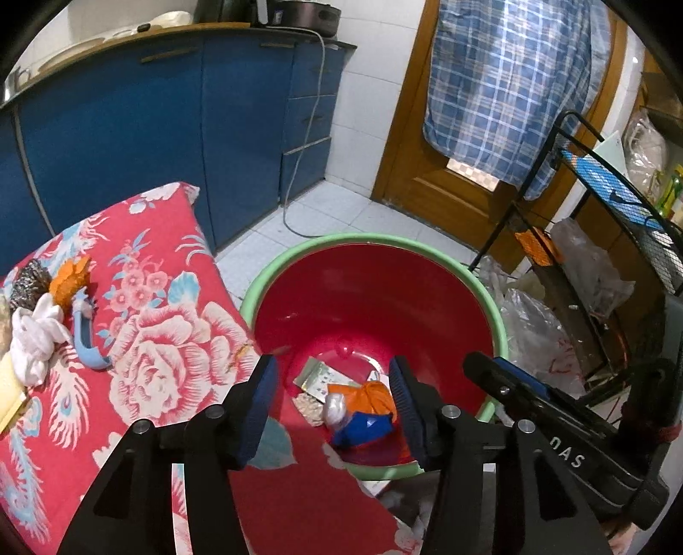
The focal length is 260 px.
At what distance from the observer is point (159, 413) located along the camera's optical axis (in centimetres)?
12.3

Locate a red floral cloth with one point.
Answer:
(141,342)

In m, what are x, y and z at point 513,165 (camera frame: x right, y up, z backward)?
(0.695, 0.493, -0.769)

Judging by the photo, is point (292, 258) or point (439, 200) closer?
point (292, 258)

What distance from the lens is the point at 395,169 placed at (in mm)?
1171

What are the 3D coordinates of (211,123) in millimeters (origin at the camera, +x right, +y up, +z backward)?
(-343, 465, -564)

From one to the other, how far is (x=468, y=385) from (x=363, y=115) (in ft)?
4.060

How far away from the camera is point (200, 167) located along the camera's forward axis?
0.627m

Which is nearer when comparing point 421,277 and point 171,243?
point 171,243

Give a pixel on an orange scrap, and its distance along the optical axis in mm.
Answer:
(369, 395), 371 mm

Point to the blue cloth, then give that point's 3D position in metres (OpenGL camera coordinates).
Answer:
(363, 427), at (0.037, -0.182, -0.319)

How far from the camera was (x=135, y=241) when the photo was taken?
0.666 ft

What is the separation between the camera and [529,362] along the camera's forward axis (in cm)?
41.1

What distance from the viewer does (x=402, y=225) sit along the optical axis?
4.123 ft

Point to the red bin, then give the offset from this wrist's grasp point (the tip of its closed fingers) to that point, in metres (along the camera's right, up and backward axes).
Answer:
(497, 325), offset (0.159, 0.002, -0.092)

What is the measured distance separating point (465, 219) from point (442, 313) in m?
1.067

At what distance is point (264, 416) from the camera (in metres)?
0.092

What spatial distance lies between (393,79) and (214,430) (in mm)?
1293

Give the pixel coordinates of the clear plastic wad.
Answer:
(334, 406)

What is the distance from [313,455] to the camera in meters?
0.128

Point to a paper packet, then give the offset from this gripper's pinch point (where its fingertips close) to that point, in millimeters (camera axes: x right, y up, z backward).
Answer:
[318, 378], offset (-27, -105, -276)

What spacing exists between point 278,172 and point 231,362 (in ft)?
3.315

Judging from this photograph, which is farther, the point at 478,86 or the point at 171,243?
the point at 478,86
